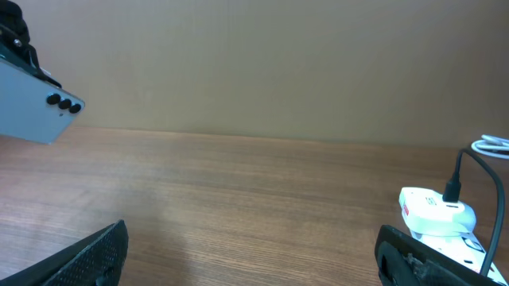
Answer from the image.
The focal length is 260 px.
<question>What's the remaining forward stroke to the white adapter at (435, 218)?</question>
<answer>About 0.159 m.</answer>
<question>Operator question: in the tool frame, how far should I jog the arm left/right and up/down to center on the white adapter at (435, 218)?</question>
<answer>Right by 0.208 m / down by 0.129 m.</answer>
